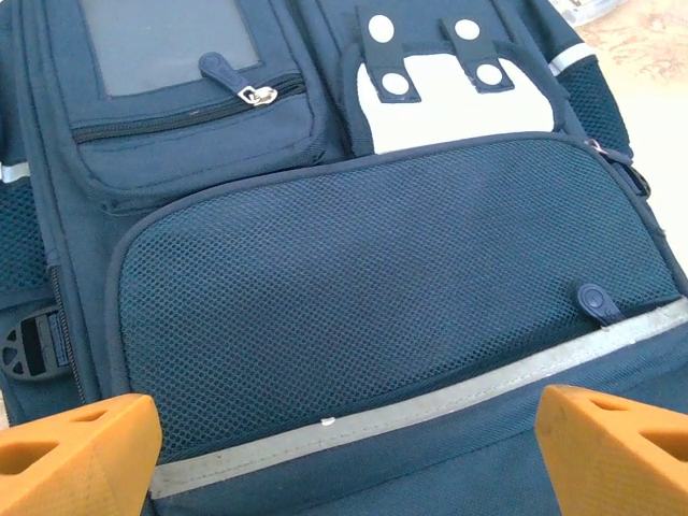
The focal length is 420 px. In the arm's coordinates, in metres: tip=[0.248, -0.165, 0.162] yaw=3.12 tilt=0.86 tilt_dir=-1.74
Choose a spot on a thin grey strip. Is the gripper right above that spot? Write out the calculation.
Thin grey strip: pixel (185, 475)
Where the gripper would land: (313, 415)
Error right in the image: about -0.041 m
Error up in the image: about -0.019 m
Image right, in the arm's axes = (cos(yaw), sin(yaw)) = (cos(3.12), sin(3.12)) = (-1.000, 0.022)
Image up, in the arm's axes = (-sin(yaw), cos(yaw)) = (-0.022, -1.000)
Move = error right * image right + error up * image up = -0.041 * (-1.000, 0.022) + (-0.019) * (-0.022, -1.000) = (0.041, 0.018) m
New position = tip + move = (0.248, -0.165) + (0.041, 0.018) = (0.289, -0.147) m
Distance to move = sqrt(0.041^2 + 0.018^2) = 0.045 m
Lined up (within 0.02 m)? 0.045 >= 0.02, so no
